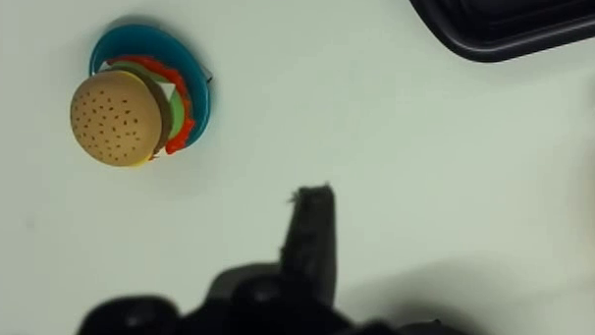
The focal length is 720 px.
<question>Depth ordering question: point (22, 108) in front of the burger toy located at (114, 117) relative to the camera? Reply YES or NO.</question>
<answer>NO</answer>
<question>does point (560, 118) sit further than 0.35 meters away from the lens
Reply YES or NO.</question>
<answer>YES</answer>
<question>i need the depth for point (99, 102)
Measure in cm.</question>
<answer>I'd say 50.2 centimeters.</answer>
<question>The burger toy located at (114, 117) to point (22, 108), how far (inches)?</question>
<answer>Looks like 6.0 inches.</answer>
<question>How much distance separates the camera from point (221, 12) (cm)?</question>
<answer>50.8 centimeters, roughly.</answer>
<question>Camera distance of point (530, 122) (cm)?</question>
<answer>Roughly 45.5 centimeters from the viewpoint.</answer>
